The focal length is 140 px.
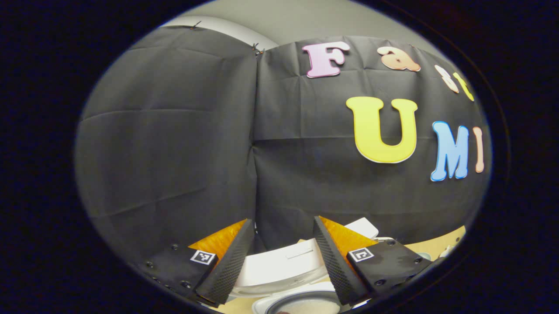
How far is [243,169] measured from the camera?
75.5cm

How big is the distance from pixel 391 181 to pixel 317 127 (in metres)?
0.445

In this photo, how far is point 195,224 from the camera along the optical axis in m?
0.498

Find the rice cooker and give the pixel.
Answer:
(284,270)

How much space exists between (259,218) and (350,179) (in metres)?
0.609

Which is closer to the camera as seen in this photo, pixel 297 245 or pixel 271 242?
pixel 297 245

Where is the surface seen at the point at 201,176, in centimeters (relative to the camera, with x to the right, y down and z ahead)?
(-35.6, 9.3, 55.5)

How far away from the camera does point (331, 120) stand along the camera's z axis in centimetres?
58.2

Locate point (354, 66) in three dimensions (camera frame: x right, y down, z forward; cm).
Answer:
(38.6, -54.3, 49.0)

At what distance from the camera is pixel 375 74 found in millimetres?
434

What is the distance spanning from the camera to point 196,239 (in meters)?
0.484

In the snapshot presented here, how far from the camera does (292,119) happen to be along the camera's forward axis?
691 millimetres

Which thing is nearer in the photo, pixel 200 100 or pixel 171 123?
pixel 171 123

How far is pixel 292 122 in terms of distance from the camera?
2.263ft

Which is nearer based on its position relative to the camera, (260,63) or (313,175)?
(313,175)

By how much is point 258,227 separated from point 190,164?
0.634m

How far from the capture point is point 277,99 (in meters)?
0.745

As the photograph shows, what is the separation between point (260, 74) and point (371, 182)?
101.5 centimetres
